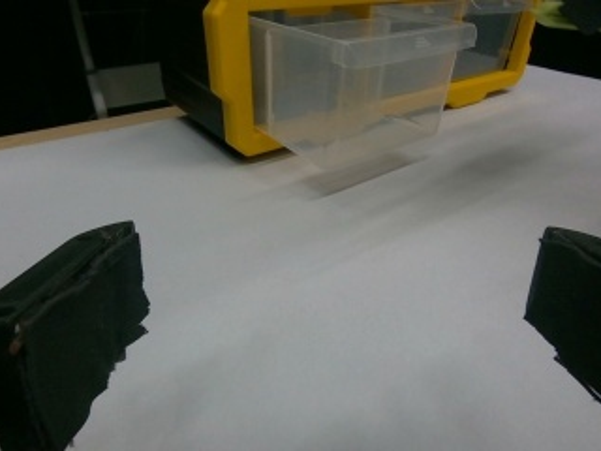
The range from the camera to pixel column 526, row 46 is 47.9 centimeters.
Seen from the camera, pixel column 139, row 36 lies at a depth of 147.6 centimeters.
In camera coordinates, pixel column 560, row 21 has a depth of 20.7 centimeters.
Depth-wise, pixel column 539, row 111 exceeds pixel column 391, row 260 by 21.5 centimeters.
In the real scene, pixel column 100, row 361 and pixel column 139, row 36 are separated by 166.7 centimeters, point to point.
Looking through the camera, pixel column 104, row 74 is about 147.0 centimeters away.
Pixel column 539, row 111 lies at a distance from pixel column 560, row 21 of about 26.7 centimeters.
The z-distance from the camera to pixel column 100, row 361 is 7.4 centimeters.
